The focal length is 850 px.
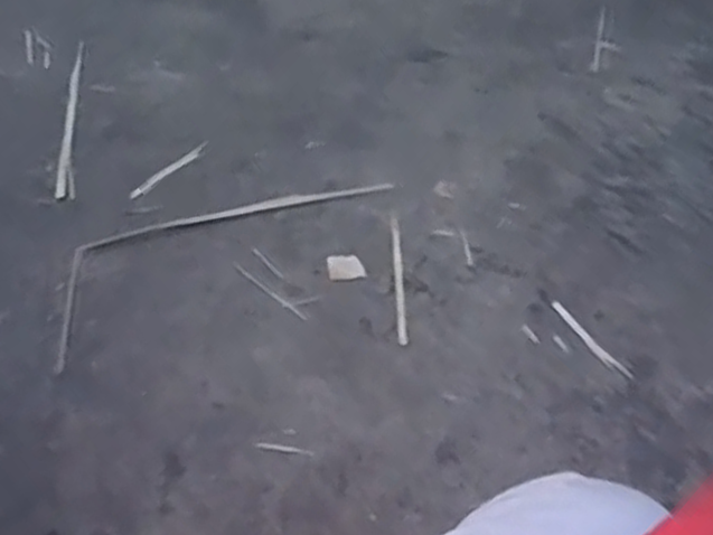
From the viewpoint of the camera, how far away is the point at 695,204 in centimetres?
115.8

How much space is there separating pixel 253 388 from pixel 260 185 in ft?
1.042

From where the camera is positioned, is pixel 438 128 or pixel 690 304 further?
pixel 438 128

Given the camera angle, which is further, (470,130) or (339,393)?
(470,130)

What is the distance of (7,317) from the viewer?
1039mm

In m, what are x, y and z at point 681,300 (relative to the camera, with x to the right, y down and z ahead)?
(0.420, 0.043, 1.100)

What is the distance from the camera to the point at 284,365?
102.2 cm

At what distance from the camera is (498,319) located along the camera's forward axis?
1.058m

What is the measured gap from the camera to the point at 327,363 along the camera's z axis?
1.027 metres

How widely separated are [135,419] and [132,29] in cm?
74.1

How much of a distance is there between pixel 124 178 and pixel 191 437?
0.411 meters

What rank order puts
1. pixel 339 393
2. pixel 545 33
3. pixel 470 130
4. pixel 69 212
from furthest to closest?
1. pixel 545 33
2. pixel 470 130
3. pixel 69 212
4. pixel 339 393

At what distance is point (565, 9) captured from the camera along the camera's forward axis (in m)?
1.485

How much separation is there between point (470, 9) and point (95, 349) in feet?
2.996

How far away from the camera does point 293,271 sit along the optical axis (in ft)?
3.607

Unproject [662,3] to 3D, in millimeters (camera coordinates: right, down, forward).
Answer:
(541, -466, 1504)

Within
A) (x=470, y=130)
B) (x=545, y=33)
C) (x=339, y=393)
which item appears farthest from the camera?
(x=545, y=33)

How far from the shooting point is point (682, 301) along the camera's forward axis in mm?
1099

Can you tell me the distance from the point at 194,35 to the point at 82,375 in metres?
0.661

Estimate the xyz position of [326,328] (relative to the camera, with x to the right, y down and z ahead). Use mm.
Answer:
(-38, 76, 1053)

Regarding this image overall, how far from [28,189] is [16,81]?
0.246 m

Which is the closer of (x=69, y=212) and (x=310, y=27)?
(x=69, y=212)

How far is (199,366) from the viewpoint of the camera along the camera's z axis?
101.0 cm
